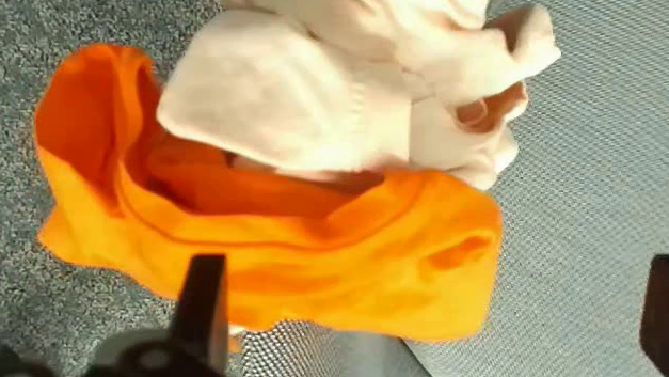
Operator: how far is it the peach cloth seen at (341, 51) to the spot at (464, 220)
Reply in plain English. (Use 'missing' if it's out of view.)
Robot: Straight-line distance, the peach cloth seen at (341, 51) to the spot at (464, 220): 2.7 inches.
Operator: Depth reading at the orange cloth seen at (341, 265)? Reply in plain English. (Use 'missing' if it's out of view.)
Robot: The distance between the lens and the orange cloth seen at (341, 265) is 10.4 inches.
Operator: Is it the spot at (0, 251) or the spot at (542, 351) that's farther from the camera? Reply in plain English.
Robot: For the spot at (0, 251) versus the spot at (542, 351), the deeper object is the spot at (0, 251).
